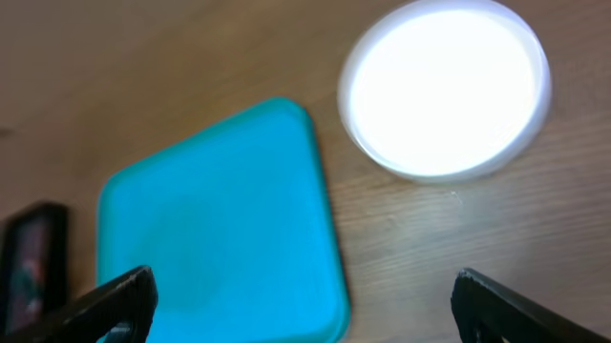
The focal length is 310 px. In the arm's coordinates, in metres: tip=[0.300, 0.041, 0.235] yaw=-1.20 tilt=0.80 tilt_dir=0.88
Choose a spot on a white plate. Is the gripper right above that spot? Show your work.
White plate: pixel (444, 90)
Going straight down, the gripper lands at: (411, 260)
Offset right in the image ≈ 0.046 m
Offset up in the image ≈ 0.169 m
Image right, in the arm's axes = (cos(yaw), sin(yaw)) = (cos(-1.20), sin(-1.20)) = (0.362, -0.932)
Image up, in the arm's axes = (-sin(yaw), cos(yaw)) = (0.932, 0.362)
Move = offset right × image right + offset up × image up = 0.046 × (0.362, -0.932) + 0.169 × (0.932, 0.362) = (0.174, 0.018) m
Goal = tip + move = (0.300, 0.041) + (0.174, 0.018) = (0.474, 0.059) m
Distance to move = √(0.174² + 0.018²) = 0.175 m
Lined up (within 0.02 m)? 0.175 ≥ 0.02, so no
